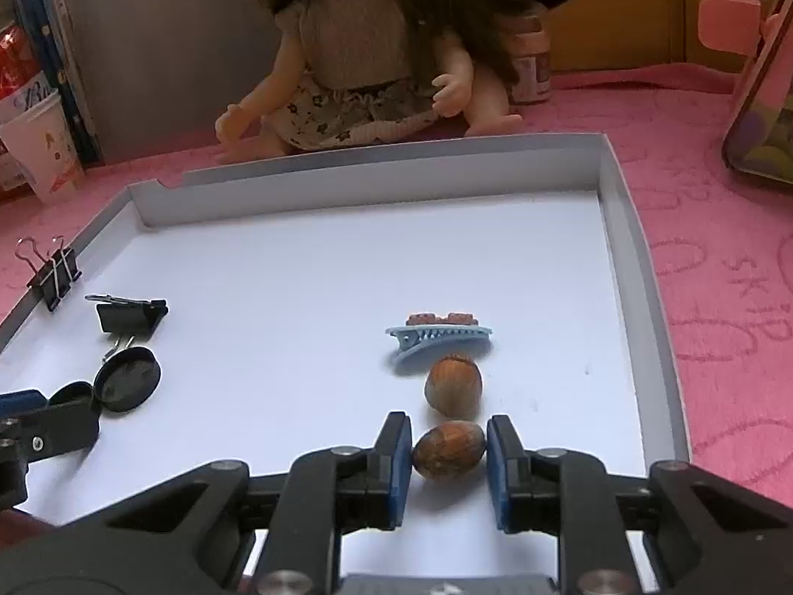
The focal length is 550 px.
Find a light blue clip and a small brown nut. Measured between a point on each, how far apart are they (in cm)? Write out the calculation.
Light blue clip: pixel (414, 339), depth ≈ 20.7 cm
Small brown nut: pixel (451, 449), depth ≈ 14.6 cm
Gap across the image ≈ 2.9 cm
Depth gap = 20.7 - 14.6 = 6.1 cm
Straight-line distance = √(gap across the image² + depth gap²) = √(2.9² + 6.1²) = 6.8 cm
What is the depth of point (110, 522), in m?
0.064
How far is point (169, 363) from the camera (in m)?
0.229
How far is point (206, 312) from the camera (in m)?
0.253
